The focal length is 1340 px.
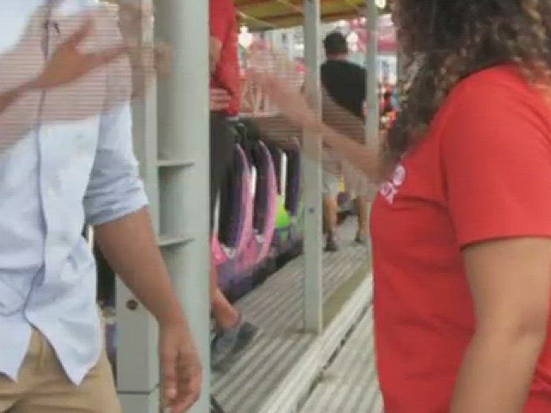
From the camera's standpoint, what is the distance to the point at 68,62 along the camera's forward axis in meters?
1.66

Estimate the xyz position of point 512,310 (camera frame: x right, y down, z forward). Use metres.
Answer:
(0.23, 0.10, 1.32)

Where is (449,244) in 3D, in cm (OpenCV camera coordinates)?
(18, 4, 144)

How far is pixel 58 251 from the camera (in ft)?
6.29

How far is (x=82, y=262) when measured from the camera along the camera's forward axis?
6.64ft

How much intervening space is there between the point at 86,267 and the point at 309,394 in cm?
356

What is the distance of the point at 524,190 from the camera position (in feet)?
4.36

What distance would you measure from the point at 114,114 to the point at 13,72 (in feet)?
1.54

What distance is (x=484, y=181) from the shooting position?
4.39ft

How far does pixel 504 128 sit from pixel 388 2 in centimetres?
30

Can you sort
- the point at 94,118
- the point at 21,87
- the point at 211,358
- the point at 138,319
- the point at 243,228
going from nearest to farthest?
the point at 21,87 → the point at 94,118 → the point at 138,319 → the point at 211,358 → the point at 243,228

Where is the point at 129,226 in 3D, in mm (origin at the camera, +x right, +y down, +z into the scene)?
(-248, 33, 2269)

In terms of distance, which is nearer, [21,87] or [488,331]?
[488,331]

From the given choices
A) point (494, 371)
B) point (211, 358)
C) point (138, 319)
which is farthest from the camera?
point (211, 358)

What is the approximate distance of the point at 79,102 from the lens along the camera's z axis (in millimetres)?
1736

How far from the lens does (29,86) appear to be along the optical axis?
1.67 m

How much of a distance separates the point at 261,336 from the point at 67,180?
169 inches

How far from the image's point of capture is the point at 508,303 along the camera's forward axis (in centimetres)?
132

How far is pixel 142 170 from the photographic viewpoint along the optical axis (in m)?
3.22

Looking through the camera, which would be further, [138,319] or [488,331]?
[138,319]

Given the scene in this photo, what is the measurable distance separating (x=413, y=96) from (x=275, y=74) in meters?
0.59

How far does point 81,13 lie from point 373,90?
21.7 feet

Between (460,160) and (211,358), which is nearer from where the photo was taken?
(460,160)
